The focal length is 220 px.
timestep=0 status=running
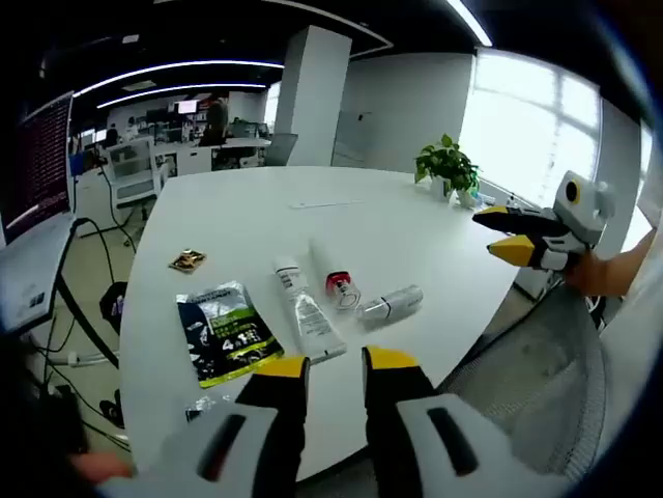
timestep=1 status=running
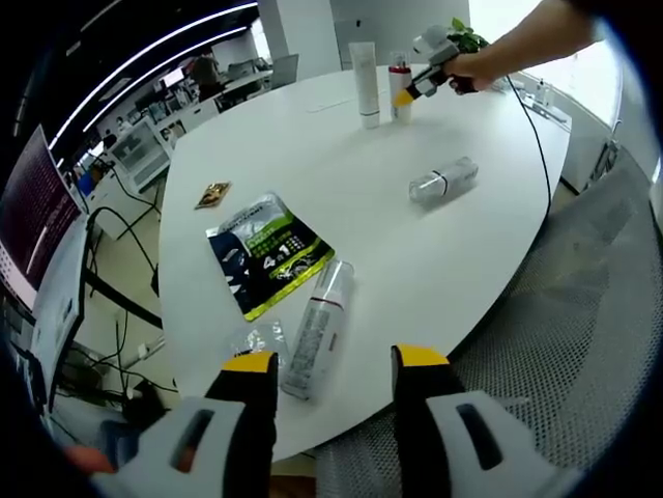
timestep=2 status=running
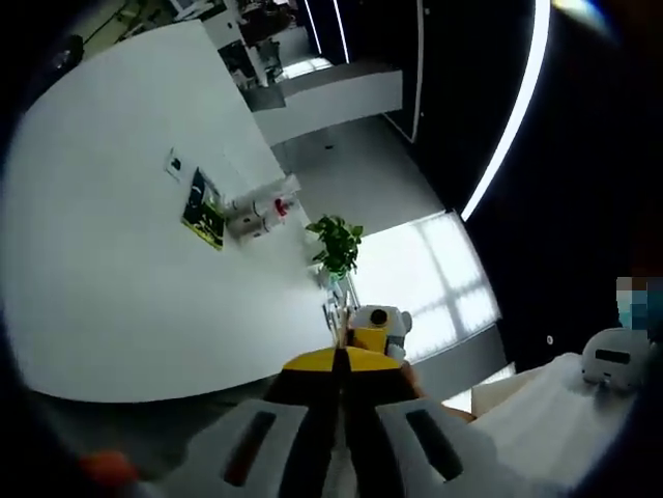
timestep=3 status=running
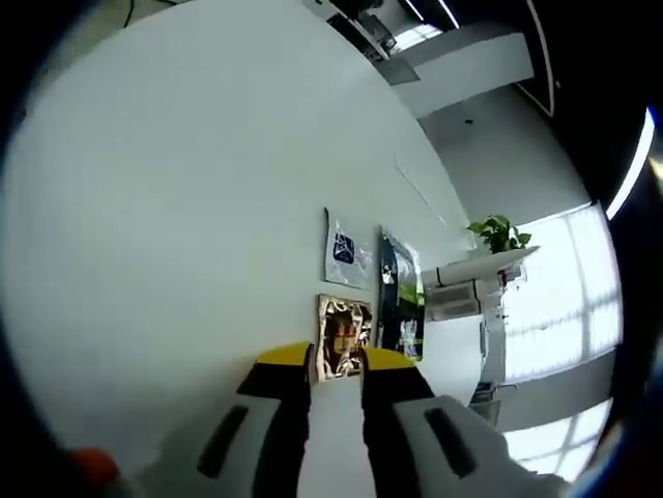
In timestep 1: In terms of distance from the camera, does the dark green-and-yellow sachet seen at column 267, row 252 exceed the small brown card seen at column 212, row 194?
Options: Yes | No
No
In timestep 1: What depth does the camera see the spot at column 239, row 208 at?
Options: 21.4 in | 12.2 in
12.2 in
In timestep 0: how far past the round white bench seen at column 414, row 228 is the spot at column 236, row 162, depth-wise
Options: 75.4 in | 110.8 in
75.4 in
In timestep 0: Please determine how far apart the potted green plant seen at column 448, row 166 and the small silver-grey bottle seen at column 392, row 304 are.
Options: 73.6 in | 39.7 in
39.7 in
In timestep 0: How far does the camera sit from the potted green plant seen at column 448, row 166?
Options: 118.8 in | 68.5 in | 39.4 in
39.4 in
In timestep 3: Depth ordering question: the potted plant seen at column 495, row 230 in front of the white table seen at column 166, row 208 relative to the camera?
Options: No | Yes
No
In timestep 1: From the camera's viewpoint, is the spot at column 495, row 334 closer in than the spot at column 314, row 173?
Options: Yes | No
Yes
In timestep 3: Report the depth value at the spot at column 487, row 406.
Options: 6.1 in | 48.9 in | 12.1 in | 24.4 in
48.9 in
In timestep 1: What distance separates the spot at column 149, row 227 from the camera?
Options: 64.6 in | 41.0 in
64.6 in
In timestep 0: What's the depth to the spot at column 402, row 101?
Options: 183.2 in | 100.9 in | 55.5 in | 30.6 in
100.9 in
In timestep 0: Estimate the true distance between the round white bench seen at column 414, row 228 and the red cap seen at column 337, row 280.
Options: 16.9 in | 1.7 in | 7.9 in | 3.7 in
16.9 in
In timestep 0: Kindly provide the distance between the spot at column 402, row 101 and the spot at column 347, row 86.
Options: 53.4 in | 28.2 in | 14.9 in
53.4 in
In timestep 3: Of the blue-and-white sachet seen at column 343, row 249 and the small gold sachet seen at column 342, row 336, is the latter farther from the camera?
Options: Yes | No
No
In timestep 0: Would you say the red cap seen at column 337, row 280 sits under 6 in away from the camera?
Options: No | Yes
No
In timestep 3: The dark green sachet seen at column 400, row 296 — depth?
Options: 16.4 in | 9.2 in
9.2 in
